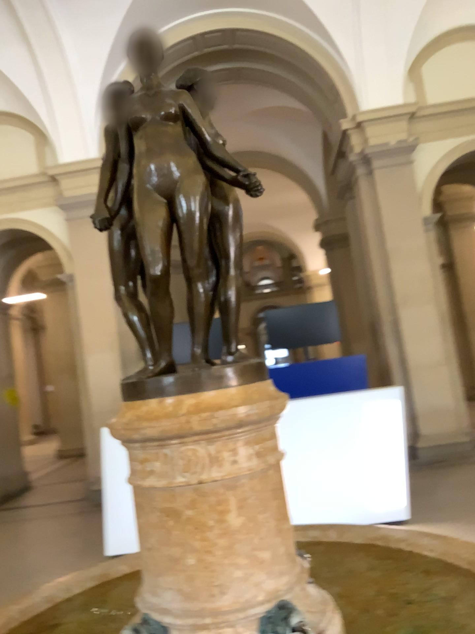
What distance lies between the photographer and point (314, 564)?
2.12 metres

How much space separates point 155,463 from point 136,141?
886mm

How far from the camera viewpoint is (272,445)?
1450 mm

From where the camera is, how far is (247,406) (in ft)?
4.54

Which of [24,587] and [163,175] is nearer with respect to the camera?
[163,175]

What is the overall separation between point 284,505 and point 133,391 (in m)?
0.53

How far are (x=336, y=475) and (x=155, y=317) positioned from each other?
370 cm

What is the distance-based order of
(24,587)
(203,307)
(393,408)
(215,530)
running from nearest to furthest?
(215,530) → (203,307) → (24,587) → (393,408)

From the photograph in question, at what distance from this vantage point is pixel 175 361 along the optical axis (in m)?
1.48

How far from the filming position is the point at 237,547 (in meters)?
1.36

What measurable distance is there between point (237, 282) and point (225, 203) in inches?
9.7

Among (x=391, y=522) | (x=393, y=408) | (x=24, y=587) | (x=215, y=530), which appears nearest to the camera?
(x=215, y=530)

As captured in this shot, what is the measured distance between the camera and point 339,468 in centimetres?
470

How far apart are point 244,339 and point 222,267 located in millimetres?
233

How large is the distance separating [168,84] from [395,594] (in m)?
1.82

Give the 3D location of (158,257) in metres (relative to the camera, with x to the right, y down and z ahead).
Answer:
(-0.21, -0.15, 1.41)

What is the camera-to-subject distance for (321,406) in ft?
15.5

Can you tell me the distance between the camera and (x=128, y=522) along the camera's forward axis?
2238mm

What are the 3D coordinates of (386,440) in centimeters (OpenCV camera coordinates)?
(129, 110, 466)

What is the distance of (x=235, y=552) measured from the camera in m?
1.36

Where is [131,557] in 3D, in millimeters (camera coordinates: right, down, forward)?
(-461, 1039, 2291)

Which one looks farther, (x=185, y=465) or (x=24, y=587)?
(x=24, y=587)

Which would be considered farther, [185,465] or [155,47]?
[155,47]
